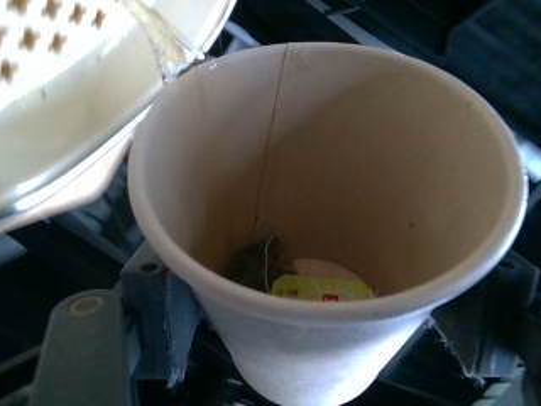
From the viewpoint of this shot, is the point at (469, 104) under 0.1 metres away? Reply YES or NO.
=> YES.
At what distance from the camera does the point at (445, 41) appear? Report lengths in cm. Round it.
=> 151
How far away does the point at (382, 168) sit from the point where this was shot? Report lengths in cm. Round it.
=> 11
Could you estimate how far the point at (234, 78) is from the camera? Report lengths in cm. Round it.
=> 9
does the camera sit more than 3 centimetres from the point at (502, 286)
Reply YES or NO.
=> YES.
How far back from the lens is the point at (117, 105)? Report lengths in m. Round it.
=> 0.13
